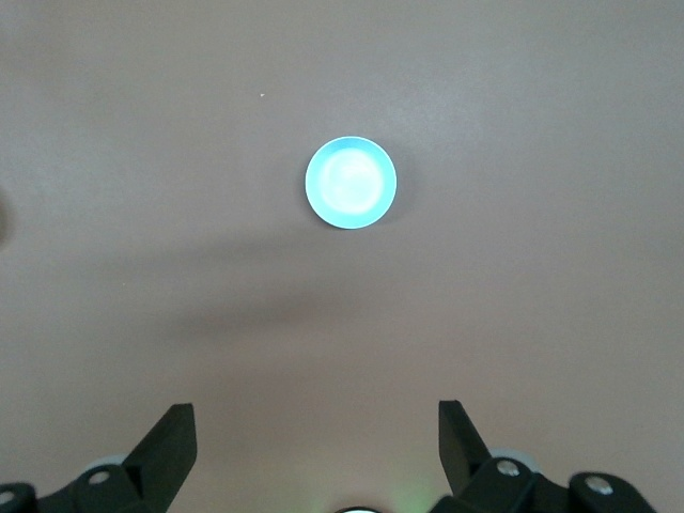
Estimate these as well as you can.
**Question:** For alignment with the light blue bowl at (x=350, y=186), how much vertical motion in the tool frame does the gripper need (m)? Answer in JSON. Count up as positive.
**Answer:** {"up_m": 0.111}

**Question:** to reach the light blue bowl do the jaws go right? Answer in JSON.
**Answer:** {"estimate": true}

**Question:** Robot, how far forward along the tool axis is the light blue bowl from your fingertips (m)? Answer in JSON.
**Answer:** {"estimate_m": 0.435}

